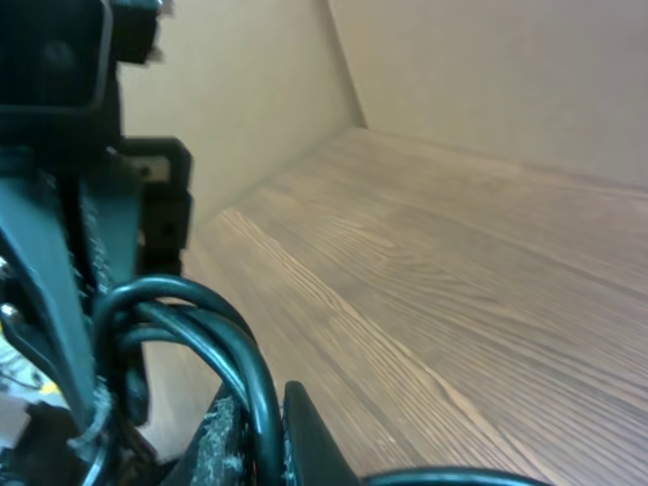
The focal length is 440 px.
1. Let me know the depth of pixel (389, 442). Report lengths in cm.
44.5
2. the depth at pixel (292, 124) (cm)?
104.7
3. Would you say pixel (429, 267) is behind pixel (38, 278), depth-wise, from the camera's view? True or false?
True.
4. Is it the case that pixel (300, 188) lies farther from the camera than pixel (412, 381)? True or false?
True.
